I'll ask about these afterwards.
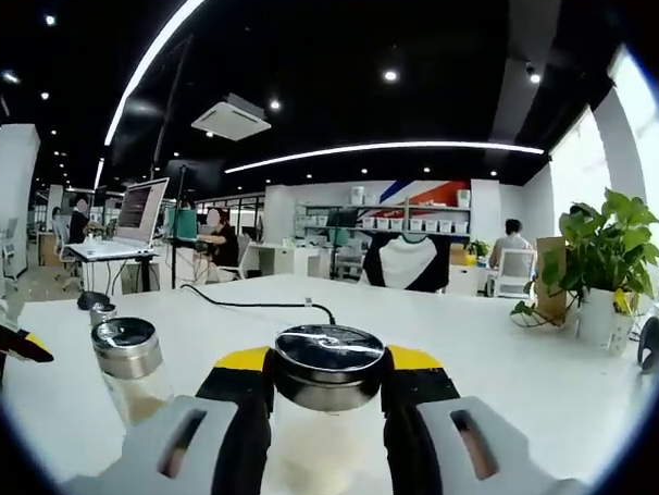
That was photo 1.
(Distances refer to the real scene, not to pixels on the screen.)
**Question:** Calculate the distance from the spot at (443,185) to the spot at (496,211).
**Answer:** approx. 1.4m

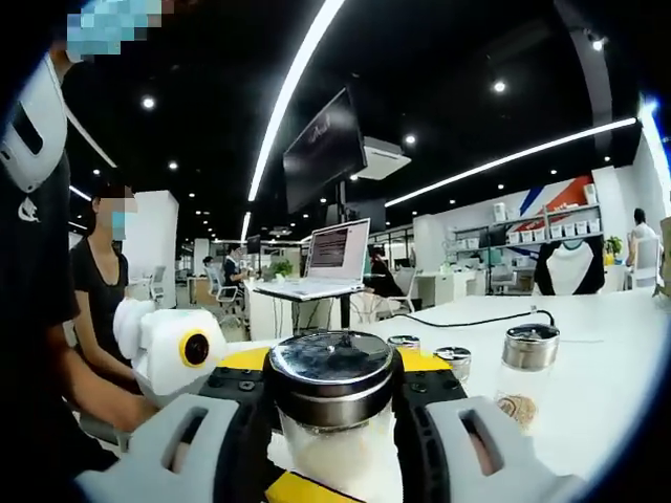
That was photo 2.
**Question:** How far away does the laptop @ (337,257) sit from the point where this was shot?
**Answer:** approx. 0.9m

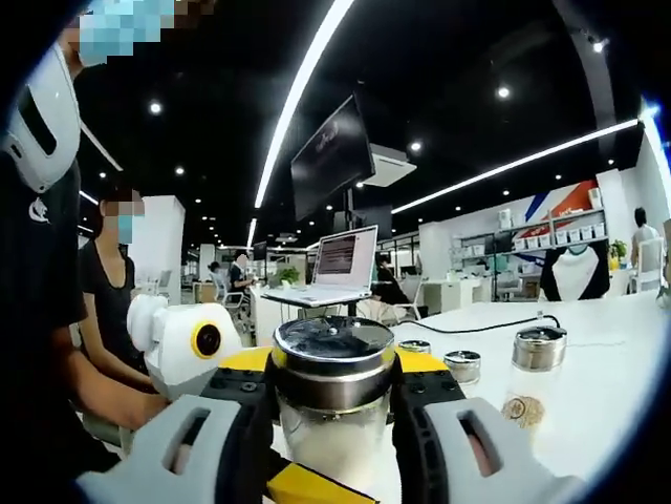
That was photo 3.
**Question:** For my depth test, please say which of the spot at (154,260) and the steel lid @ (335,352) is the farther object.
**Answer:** the spot at (154,260)

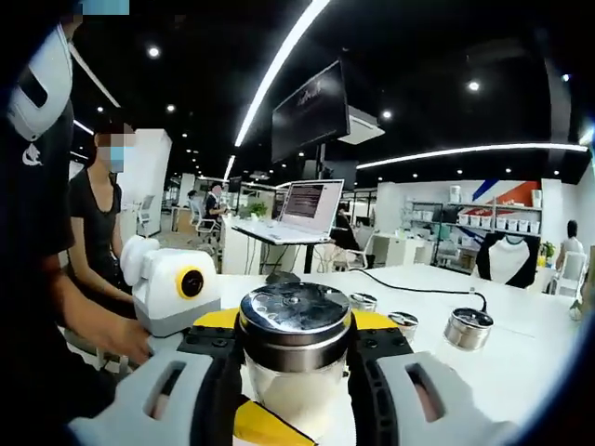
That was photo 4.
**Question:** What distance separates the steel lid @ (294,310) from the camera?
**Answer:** approx. 0.1m

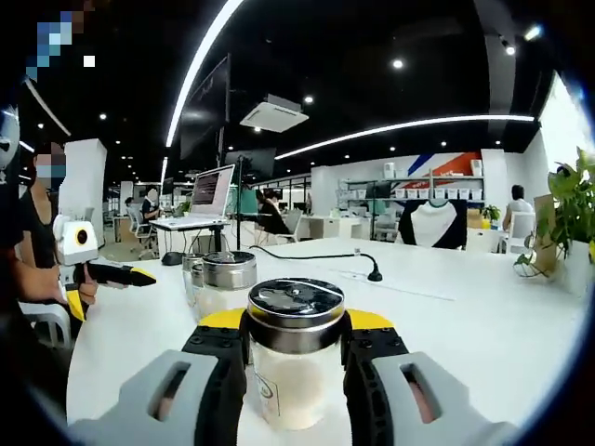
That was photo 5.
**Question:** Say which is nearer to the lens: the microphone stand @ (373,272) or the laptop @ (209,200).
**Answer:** the microphone stand

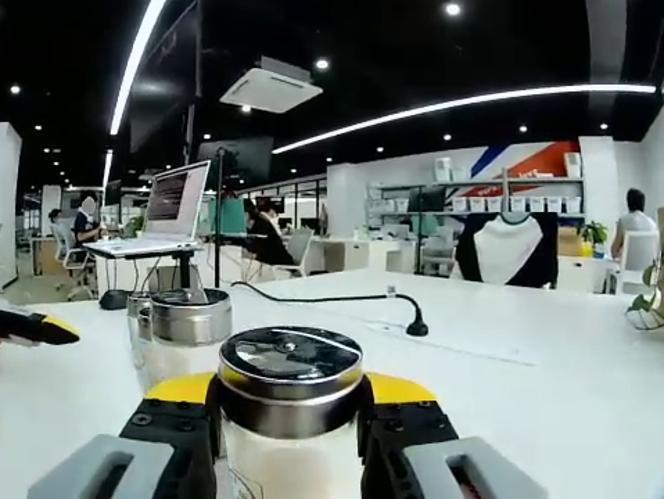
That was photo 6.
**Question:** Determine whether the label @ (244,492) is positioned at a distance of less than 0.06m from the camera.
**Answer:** no

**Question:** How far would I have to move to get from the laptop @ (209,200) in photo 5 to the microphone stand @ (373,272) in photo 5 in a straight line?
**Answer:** approx. 0.7m

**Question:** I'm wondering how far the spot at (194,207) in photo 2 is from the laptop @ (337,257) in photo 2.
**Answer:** approx. 6.2m

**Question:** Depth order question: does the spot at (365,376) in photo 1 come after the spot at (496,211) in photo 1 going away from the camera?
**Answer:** no

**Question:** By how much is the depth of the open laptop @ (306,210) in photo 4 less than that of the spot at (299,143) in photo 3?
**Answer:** 2.3m

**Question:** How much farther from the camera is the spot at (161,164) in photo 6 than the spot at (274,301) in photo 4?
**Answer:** 5.1m

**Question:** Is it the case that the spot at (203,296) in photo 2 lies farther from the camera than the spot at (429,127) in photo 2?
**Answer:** yes

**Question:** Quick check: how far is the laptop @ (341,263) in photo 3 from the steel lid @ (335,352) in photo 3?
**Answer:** approx. 0.8m

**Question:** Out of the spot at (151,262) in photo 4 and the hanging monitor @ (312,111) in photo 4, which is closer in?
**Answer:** the spot at (151,262) in photo 4

